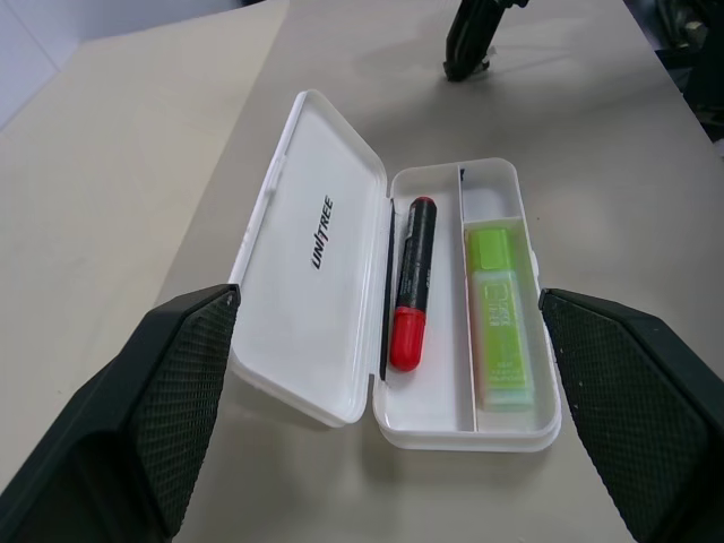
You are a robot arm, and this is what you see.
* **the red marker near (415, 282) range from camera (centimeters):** 26
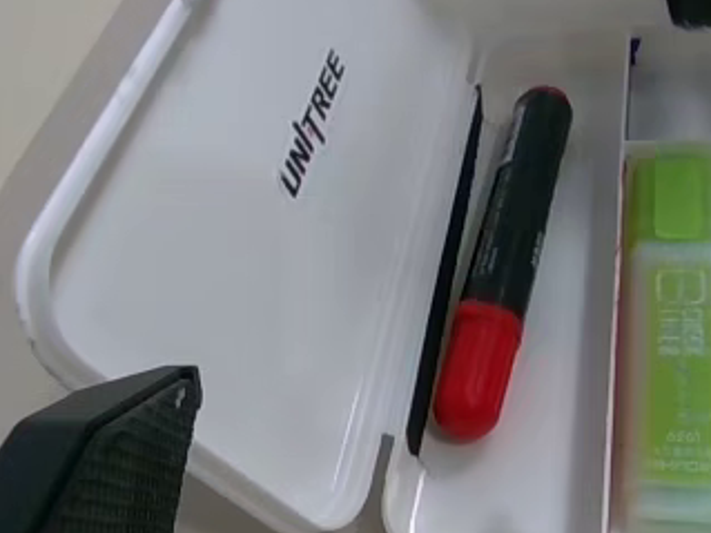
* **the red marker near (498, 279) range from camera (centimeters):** 22
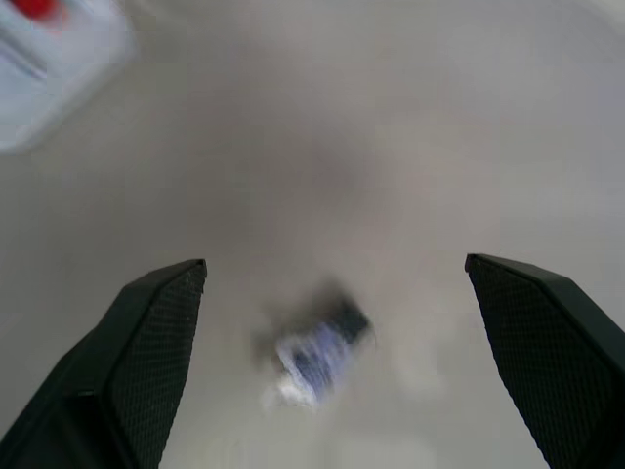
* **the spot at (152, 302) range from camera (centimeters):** 7
